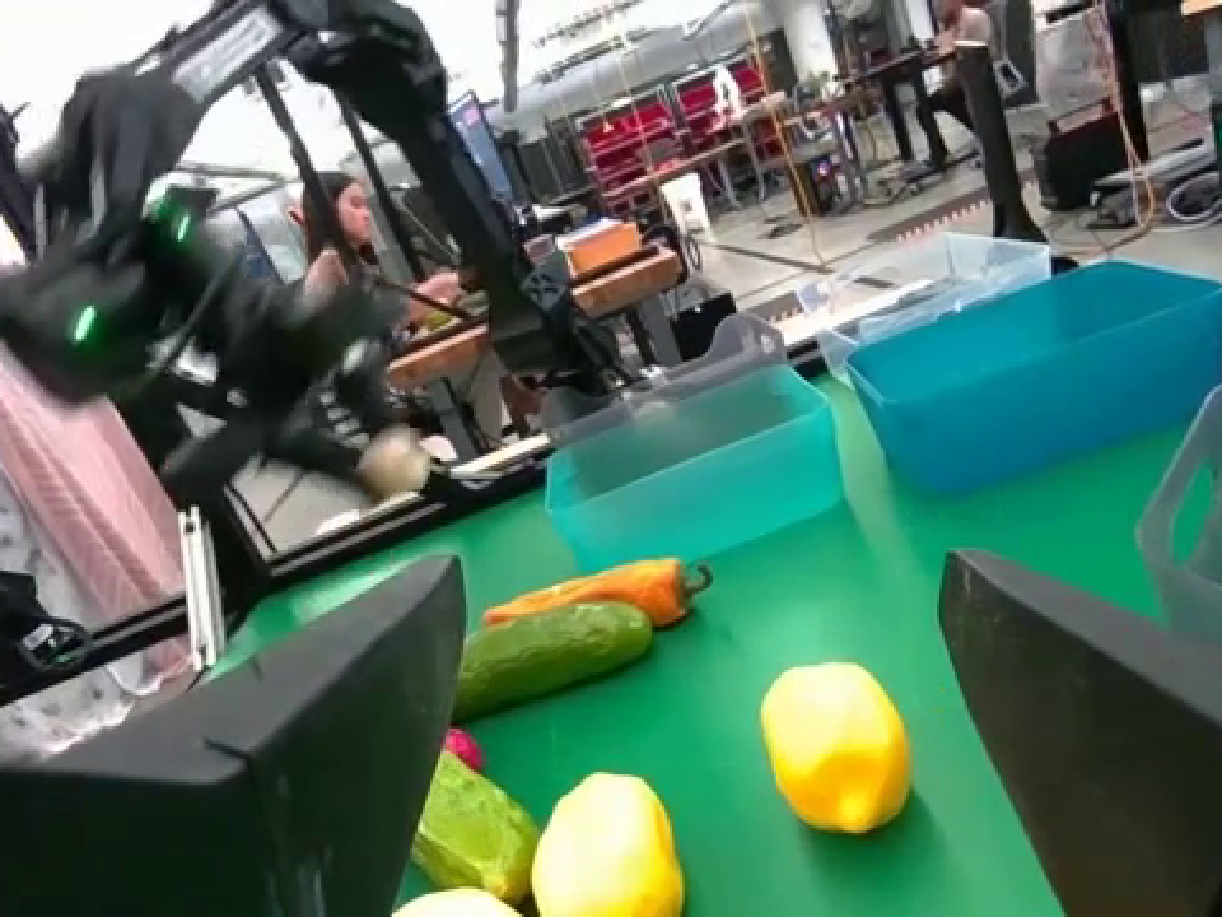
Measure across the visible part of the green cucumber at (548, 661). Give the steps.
Real size ≈ 4.2 cm
Edge pixels: (534, 615), (557, 688)
Size in pixels = √((557 - 534)² + (688 - 615)²) = 77 px
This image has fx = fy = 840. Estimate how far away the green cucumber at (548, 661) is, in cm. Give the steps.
Depth = focal length × real size / size in pixels = 840 × 4.2 / 77 = 45.8 cm
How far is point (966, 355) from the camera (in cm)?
64.7
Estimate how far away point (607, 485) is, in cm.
69.5
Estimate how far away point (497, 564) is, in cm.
73.2
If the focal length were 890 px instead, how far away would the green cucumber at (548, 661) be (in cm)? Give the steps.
Depth = focal length × real size / size in pixels = 890 × 4.2 / 77 = 48.5 cm
